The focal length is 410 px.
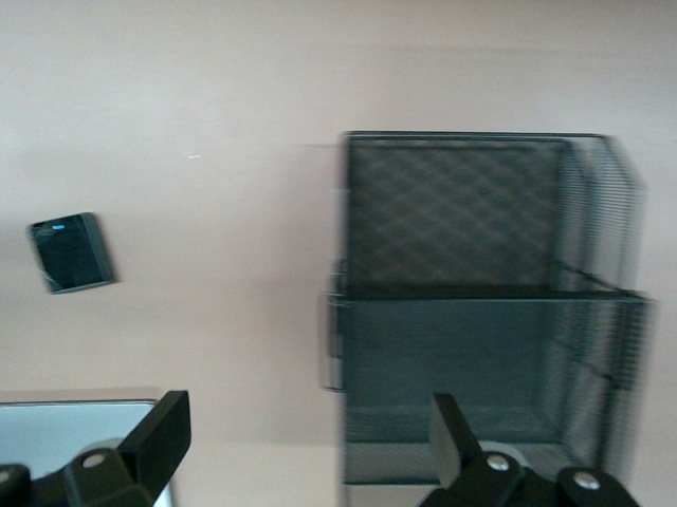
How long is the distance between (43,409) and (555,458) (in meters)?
0.598

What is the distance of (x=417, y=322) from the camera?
47.9 cm

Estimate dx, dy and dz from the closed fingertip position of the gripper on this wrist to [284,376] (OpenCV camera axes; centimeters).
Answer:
(-5.9, 8.8, 33.5)

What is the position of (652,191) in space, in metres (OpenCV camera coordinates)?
(0.347, -0.071, 0.452)

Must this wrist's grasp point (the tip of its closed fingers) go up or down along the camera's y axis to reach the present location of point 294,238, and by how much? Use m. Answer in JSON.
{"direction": "up", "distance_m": 0.079}

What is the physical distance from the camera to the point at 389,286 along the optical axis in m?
0.476

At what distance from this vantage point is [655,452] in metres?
0.514

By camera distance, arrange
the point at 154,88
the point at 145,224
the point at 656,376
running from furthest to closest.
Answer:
1. the point at 656,376
2. the point at 145,224
3. the point at 154,88

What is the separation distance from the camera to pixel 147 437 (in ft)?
0.384

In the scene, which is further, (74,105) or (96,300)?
(96,300)

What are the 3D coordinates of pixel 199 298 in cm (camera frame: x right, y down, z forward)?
(-16.7, 5.1, 48.1)

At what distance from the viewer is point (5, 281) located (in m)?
0.480

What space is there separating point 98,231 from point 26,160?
0.109 m

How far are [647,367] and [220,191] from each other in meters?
0.550

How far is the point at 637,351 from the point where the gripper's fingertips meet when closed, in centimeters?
30.9

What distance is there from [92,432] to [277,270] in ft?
1.043

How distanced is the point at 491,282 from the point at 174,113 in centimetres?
40.2

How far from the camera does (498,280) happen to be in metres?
0.472

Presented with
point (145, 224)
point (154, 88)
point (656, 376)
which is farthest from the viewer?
point (656, 376)

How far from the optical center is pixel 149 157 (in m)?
0.450

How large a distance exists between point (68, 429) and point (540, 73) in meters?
0.695

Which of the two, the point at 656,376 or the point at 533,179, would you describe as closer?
the point at 533,179

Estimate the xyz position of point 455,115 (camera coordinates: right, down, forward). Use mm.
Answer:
(123, -150, 438)

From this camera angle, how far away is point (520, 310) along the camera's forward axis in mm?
474

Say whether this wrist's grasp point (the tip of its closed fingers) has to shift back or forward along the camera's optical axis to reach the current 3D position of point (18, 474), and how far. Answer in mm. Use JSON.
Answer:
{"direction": "back", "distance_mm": 63}

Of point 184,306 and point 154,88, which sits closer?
point 154,88

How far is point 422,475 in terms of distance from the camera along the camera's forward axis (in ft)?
1.282
